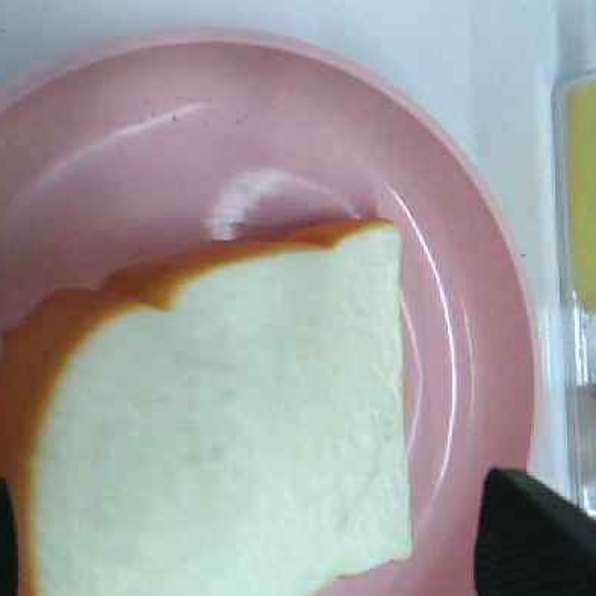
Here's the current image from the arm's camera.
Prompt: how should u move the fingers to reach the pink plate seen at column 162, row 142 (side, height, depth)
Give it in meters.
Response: 0.021 m left / 0.048 m up / 0.107 m forward

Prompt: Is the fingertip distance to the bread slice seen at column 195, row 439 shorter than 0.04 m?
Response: No

